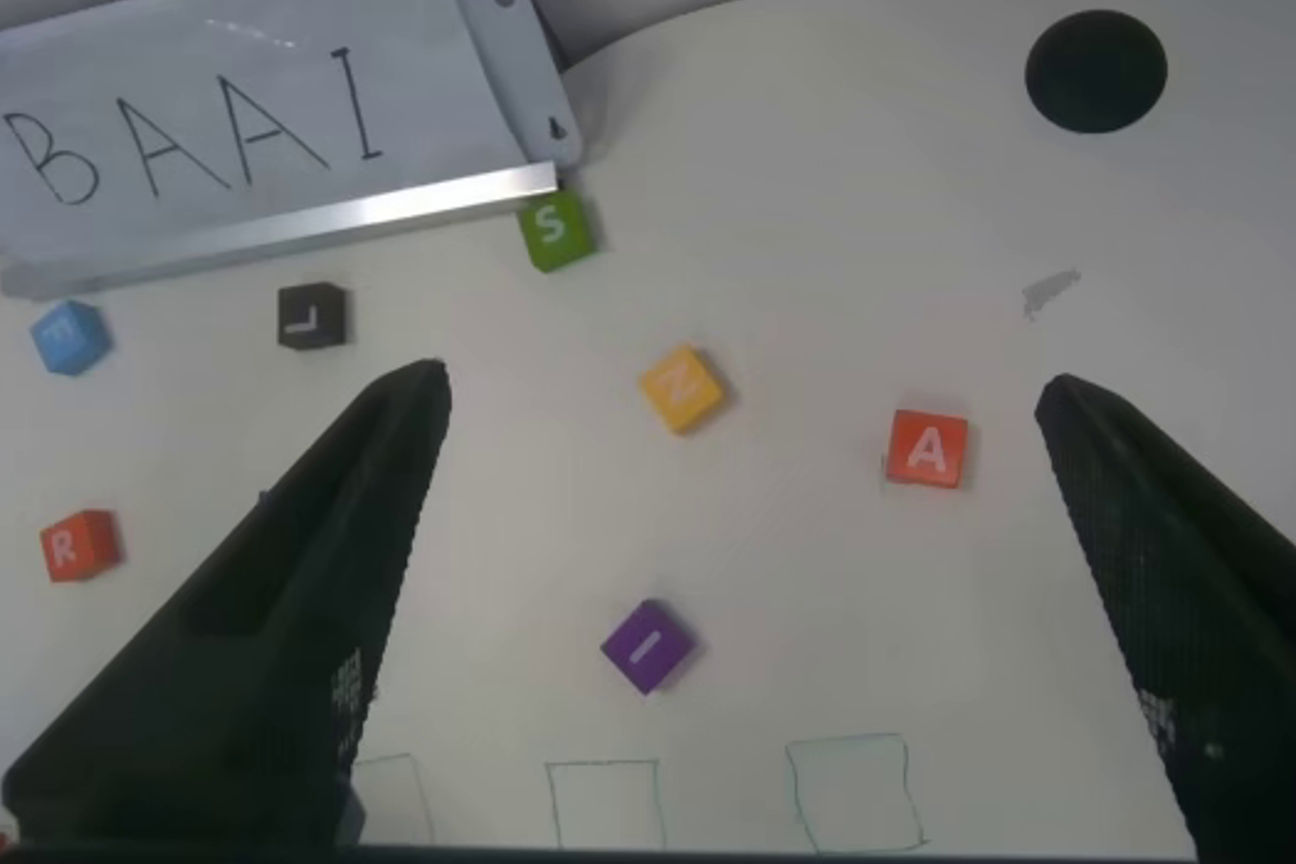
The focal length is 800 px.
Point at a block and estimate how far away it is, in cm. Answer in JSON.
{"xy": [929, 435], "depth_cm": 33.8}
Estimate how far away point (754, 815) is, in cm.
34.7
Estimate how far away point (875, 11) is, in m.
0.382
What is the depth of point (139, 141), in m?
0.377
